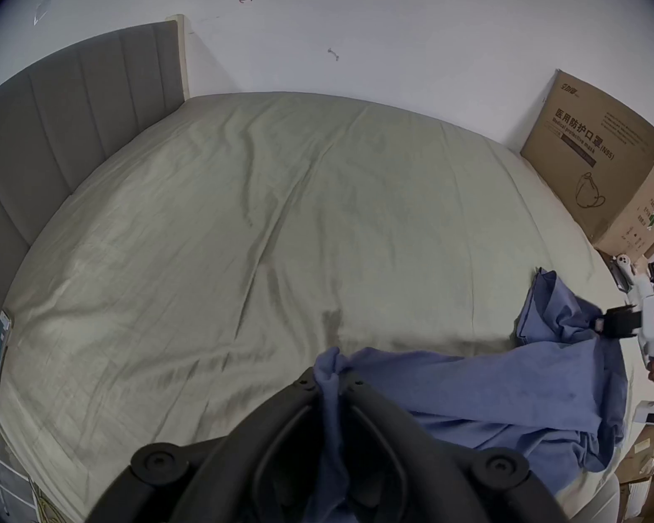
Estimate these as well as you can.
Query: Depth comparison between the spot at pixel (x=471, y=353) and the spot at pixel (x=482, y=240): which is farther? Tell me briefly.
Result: Probably the spot at pixel (x=482, y=240).
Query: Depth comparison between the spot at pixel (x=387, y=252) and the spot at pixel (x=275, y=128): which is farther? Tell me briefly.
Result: Probably the spot at pixel (x=275, y=128).
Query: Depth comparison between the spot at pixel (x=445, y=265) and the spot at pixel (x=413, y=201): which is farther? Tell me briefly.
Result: Probably the spot at pixel (x=413, y=201).
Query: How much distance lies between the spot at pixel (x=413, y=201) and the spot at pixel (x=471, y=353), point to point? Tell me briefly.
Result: Roughly 24.8 cm.
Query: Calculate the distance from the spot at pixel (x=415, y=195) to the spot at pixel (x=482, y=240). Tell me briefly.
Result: About 13.6 cm, straight-line.
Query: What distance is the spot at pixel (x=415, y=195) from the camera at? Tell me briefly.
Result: Its depth is about 37.5 cm.
